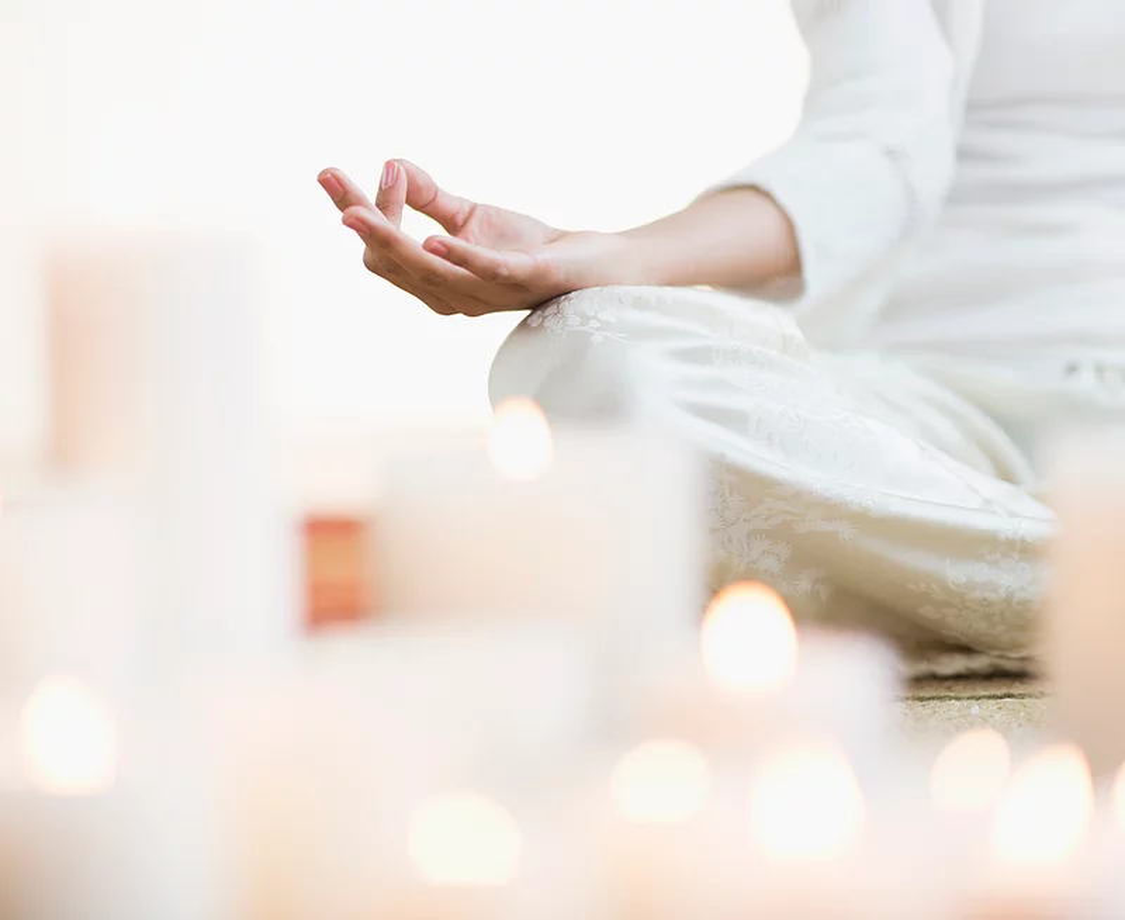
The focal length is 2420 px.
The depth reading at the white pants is 135 centimeters.
